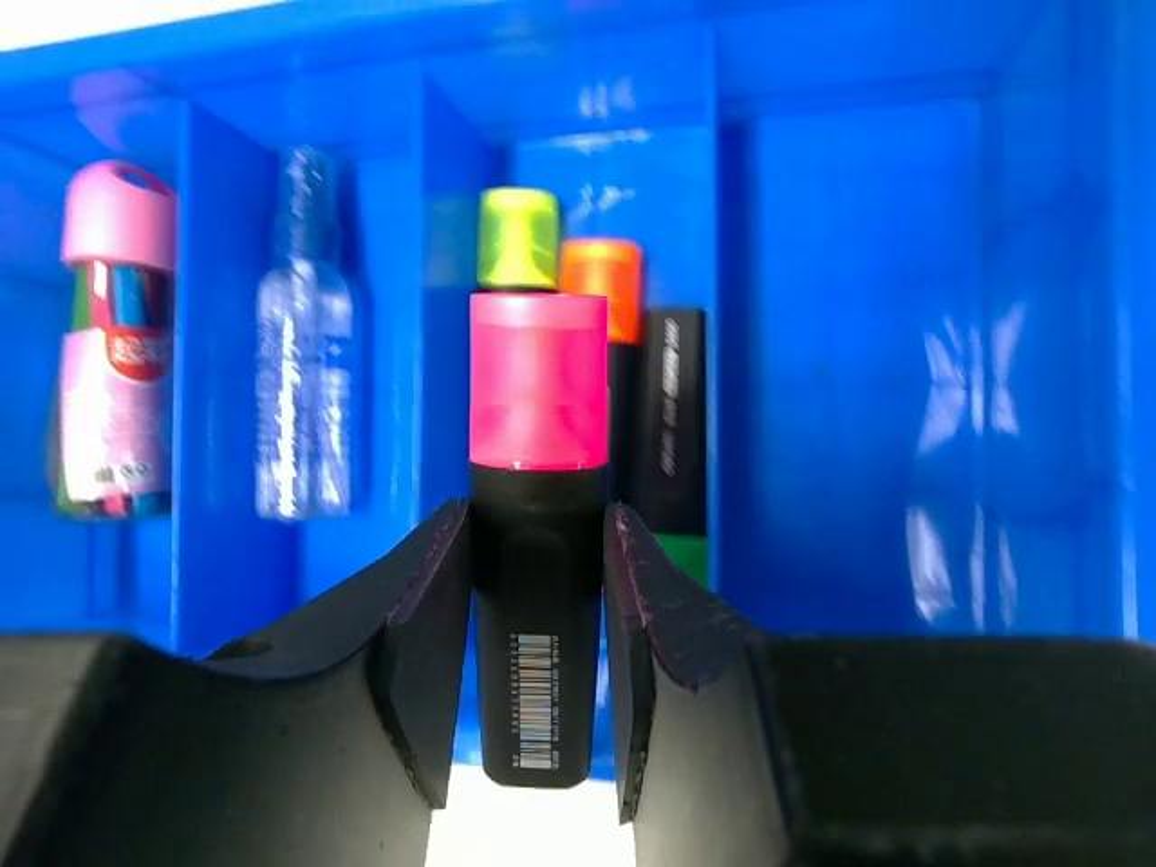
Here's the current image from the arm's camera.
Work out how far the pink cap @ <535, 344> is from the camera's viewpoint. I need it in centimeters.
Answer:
It's about 13.0 cm away.
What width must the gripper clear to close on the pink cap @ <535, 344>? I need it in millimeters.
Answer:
About 26 mm.
